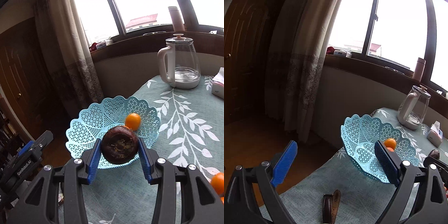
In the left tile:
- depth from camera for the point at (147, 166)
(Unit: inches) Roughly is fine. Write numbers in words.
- Three inches
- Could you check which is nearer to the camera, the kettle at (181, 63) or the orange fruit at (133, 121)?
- The orange fruit
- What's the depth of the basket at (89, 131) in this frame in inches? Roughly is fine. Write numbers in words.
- Eleven inches
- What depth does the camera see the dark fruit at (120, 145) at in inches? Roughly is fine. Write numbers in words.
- Four inches
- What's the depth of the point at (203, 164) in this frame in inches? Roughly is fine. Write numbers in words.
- Five inches
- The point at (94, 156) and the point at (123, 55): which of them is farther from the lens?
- The point at (123, 55)
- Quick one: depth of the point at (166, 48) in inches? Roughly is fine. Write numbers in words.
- Eleven inches
